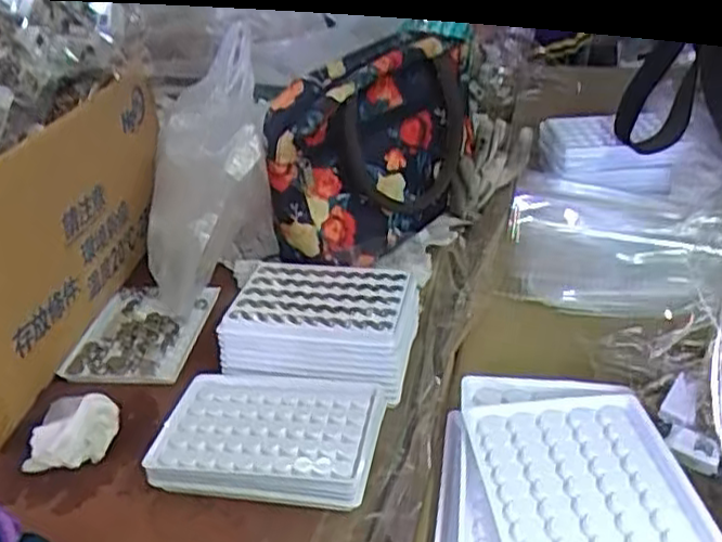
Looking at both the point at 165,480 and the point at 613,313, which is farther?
the point at 613,313

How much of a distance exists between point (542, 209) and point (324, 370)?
22.2 cm

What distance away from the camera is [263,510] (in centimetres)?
43.9

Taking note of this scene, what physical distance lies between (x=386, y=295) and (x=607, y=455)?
0.688ft

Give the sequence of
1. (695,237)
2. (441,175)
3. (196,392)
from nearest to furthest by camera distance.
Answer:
(196,392)
(695,237)
(441,175)

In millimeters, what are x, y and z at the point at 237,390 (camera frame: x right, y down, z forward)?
(-81, 79, 494)

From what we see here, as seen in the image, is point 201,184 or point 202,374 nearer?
point 202,374

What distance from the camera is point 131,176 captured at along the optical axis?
664 millimetres

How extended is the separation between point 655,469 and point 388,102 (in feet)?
1.312

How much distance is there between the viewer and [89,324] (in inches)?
23.95

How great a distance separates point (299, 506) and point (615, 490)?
178 millimetres

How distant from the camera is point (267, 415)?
471 mm

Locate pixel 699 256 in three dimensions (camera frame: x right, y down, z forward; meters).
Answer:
(0.255, -0.011, 0.564)

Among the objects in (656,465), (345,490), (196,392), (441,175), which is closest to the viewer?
(656,465)

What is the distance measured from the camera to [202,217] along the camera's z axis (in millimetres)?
598

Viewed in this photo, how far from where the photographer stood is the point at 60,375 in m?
0.549

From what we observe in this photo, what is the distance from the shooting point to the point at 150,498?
1.469 ft

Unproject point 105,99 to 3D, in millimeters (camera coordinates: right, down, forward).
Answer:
(-222, -150, 651)

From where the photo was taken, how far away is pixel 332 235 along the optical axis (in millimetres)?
611

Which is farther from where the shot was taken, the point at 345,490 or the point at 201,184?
the point at 201,184

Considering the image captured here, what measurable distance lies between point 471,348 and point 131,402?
0.244m

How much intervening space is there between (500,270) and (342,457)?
0.202 metres

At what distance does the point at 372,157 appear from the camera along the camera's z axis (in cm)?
62.0
